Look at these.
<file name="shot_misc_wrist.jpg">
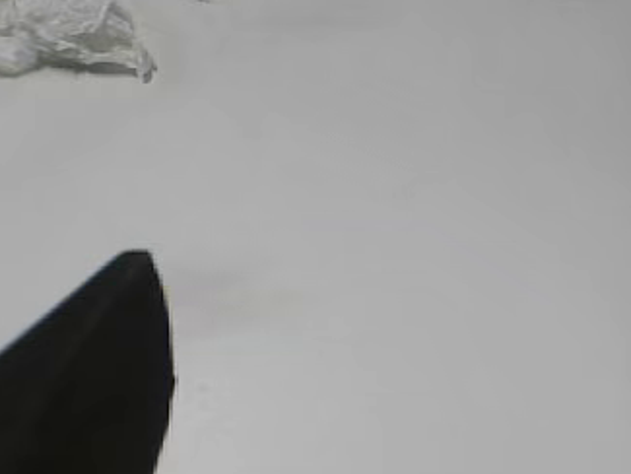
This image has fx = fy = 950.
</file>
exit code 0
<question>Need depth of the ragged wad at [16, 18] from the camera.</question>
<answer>In camera coordinates, the ragged wad at [16, 18] has a depth of 42.3 cm.</answer>
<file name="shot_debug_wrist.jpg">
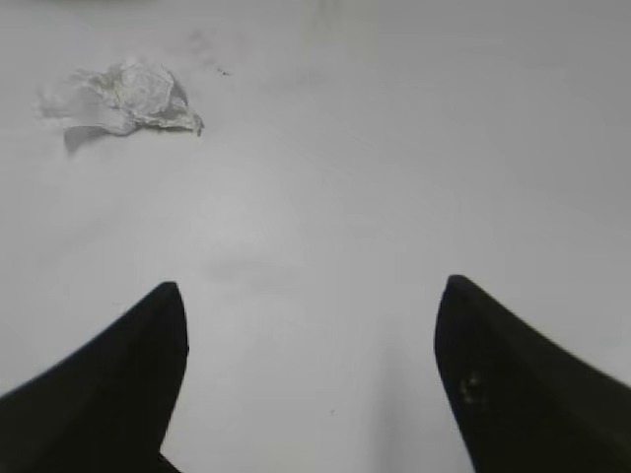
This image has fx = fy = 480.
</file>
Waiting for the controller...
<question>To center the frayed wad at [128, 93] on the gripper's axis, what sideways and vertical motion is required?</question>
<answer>Aligning the claw with the frayed wad at [128, 93] in the gripper frame takes 13.0 cm left and 0.9 cm up.</answer>
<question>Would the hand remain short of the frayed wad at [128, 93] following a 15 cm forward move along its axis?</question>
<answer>Yes.</answer>
